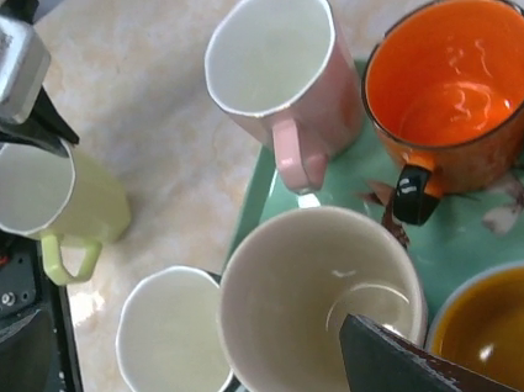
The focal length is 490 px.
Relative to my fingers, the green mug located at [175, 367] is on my left.
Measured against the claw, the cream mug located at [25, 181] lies left.
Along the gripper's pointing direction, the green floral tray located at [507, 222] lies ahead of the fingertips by 13.1 cm.
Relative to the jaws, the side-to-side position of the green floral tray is 19.1 cm to the right.
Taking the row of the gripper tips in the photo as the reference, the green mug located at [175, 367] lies below it.
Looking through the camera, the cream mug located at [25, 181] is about 39.6 cm away.
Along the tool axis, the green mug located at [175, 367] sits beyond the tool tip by 5.6 cm.
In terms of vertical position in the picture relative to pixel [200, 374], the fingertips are further up.
